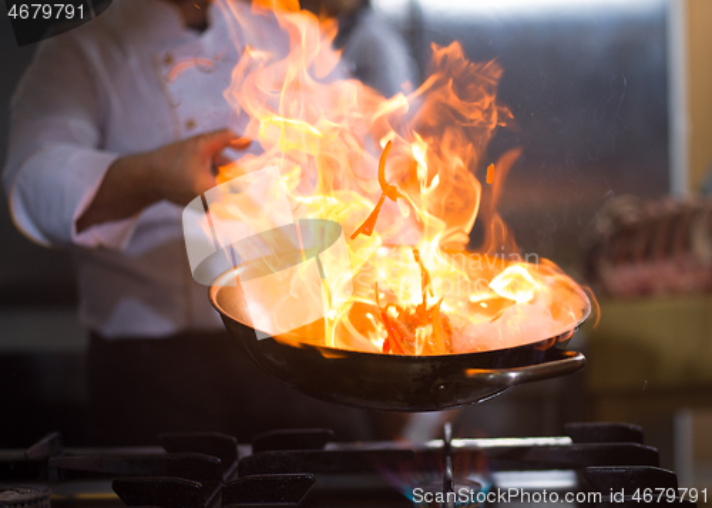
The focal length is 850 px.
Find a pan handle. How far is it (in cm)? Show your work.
Position in the image: (529, 372)
Edges: (466, 377), (584, 362)
Apparent span = √((584 − 466)² + (377 − 362)²) = 119 px
Physical span ≈ 10.7 cm
Distance = focal length × physical span ÷ apparent span = 850 × 10.7 ÷ 119 = 76.4 cm
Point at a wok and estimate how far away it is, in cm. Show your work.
Position in the image: (392, 367)
Edges: (227, 327), (580, 367)
Apparent span = √((580 − 227)² + (367 − 327)²) = 355 px
Physical span ≈ 33.4 cm
Distance = focal length × physical span ÷ apparent span = 850 × 33.4 ÷ 355 = 80.0 cm
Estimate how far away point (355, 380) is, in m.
0.79
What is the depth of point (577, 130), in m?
1.08
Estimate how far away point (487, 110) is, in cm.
107.5
